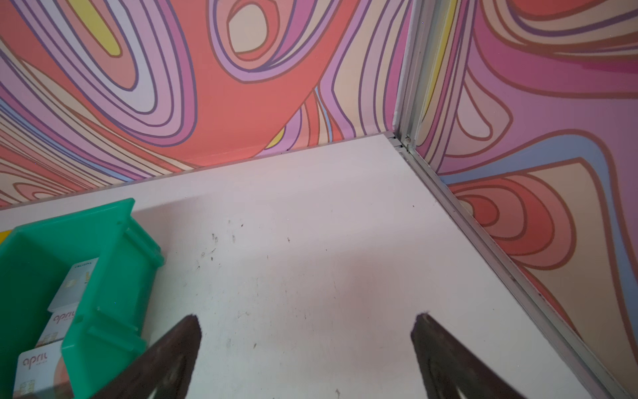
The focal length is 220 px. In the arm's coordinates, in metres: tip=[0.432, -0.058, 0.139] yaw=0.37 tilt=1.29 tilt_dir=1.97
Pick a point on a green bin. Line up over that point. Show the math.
Green bin: at (100, 231)
Spot straight below the gripper: (322, 388)
Offset right in the image ≈ -0.238 m
Offset up in the image ≈ 0.128 m
Image right, in the arm's axes = (cos(yaw), sin(yaw)) = (cos(0.37), sin(0.37)) = (0.932, 0.362)
Image up, in the arm's axes = (-sin(yaw), cos(yaw)) = (-0.362, 0.932)
Move = offset right × image right + offset up × image up = -0.238 × (0.932, 0.362) + 0.128 × (-0.362, 0.932) = (-0.268, 0.033) m
Goal = tip + move = (0.432, -0.058) + (-0.268, 0.033) = (0.164, -0.025) m
Distance to move = √((-0.268)² + 0.033²) = 0.270 m
Lined up already (within 0.02 m)? 0.270 ≥ 0.02, so no
